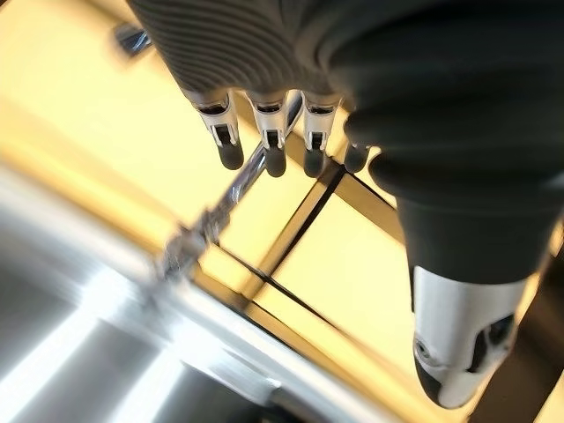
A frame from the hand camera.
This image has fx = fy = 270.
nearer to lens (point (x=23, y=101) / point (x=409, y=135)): Point (x=409, y=135).
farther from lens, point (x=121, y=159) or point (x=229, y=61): Point (x=121, y=159).
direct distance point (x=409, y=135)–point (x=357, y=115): 0.5 inches.
